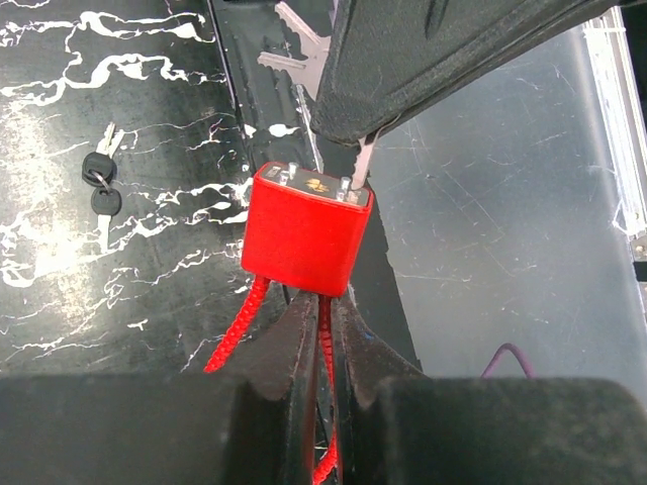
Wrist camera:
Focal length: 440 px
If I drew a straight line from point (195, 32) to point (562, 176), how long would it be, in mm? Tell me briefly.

In the real scene, point (195, 32) and point (562, 176) are separated by 476 millimetres, point to point.

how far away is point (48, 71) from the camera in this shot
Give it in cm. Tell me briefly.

Point (48, 71) lies at roughly 36.2 centimetres from the camera.

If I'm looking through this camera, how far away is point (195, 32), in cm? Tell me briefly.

Relative to the camera, point (195, 32) sits at a depth of 40.7 centimetres.

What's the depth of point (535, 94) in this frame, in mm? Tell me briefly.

The range from the camera to point (535, 94) is 559 millimetres.

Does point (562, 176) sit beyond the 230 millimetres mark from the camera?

yep

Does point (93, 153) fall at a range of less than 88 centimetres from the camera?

yep

